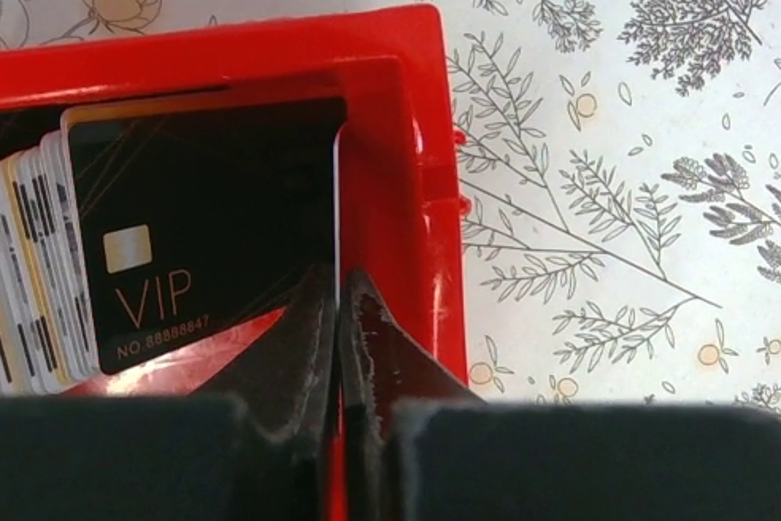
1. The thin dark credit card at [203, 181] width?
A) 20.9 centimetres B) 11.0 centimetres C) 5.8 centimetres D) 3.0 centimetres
C) 5.8 centimetres
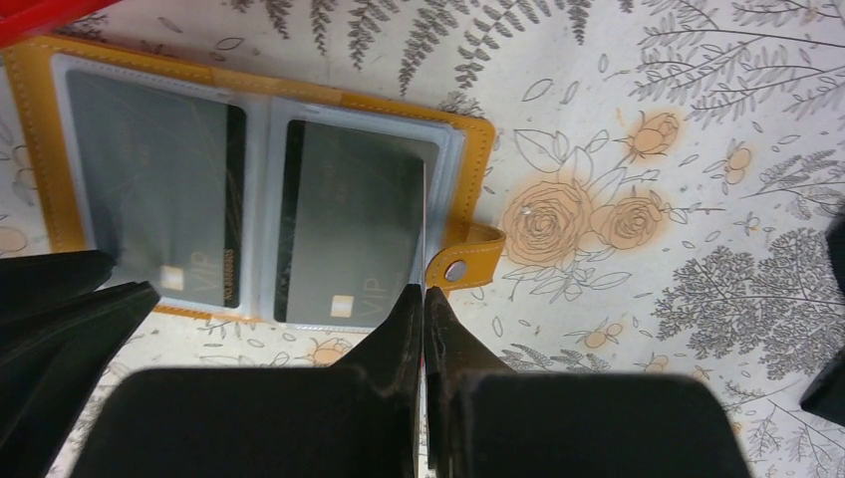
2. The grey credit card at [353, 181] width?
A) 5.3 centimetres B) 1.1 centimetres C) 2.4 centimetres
A) 5.3 centimetres
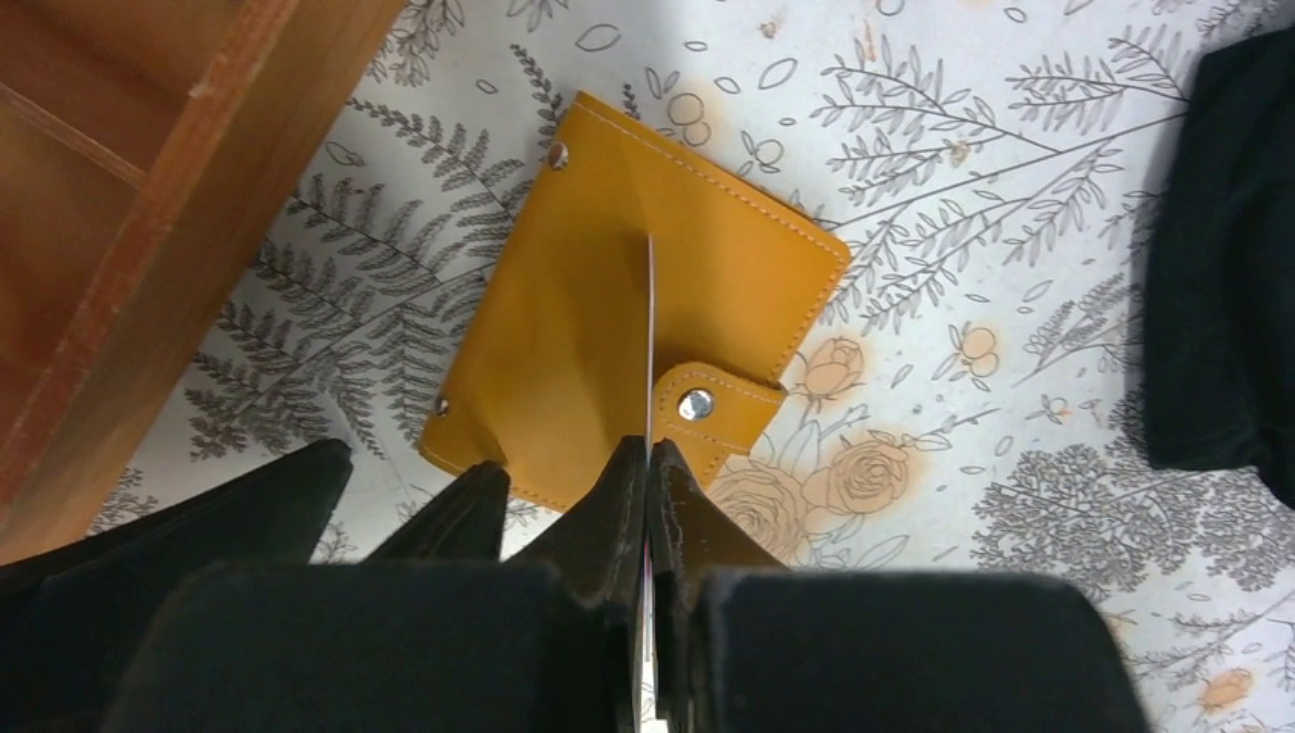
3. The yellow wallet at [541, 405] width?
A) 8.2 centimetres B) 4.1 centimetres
A) 8.2 centimetres
